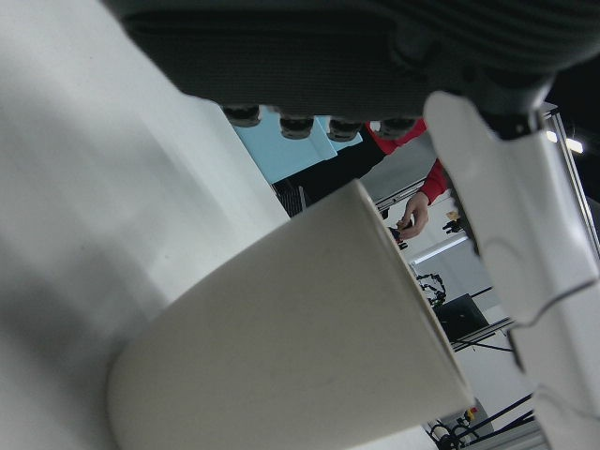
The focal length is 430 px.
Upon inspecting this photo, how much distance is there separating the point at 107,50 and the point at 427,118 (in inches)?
10.60

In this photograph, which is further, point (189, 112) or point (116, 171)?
point (189, 112)

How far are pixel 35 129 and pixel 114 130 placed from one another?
63 mm

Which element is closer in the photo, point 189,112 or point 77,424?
point 77,424

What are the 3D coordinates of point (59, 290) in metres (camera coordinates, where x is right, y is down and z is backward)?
(-0.084, 0.023, -0.151)

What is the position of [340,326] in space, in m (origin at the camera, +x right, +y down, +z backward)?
(0.009, 0.024, -0.100)

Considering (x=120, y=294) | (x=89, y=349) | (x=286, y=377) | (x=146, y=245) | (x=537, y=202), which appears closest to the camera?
(x=537, y=202)

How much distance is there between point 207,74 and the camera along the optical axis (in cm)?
8.6

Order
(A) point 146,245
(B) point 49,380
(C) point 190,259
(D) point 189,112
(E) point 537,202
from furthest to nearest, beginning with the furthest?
(D) point 189,112 → (C) point 190,259 → (A) point 146,245 → (B) point 49,380 → (E) point 537,202

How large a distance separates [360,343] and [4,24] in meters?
0.211

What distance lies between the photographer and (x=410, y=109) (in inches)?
3.67

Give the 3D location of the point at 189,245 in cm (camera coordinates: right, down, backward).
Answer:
(-6.7, 1.3, -25.8)

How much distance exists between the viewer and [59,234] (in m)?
0.164

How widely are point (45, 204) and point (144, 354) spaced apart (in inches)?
2.98

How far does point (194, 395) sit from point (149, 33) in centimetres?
9.0

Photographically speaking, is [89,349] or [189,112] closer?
[89,349]

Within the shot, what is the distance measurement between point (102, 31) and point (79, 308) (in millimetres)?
219

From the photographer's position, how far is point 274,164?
1.710 ft

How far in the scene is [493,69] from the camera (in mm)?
67

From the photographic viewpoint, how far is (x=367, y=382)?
3.98 inches

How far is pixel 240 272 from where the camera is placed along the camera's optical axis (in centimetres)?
11.7

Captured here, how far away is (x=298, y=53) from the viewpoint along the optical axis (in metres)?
0.080

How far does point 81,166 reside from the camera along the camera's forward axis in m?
0.197
